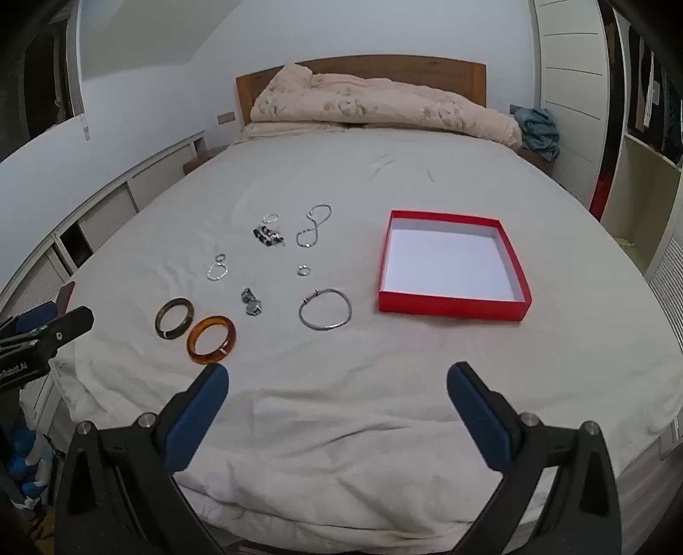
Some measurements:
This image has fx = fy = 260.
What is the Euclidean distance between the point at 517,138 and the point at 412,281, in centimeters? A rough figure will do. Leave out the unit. 133
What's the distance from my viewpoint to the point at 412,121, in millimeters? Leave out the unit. 1126
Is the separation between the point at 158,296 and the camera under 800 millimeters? Yes
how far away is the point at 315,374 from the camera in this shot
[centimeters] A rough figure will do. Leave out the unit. 26
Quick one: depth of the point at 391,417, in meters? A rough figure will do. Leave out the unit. 0.22
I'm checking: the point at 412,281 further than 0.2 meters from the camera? Yes
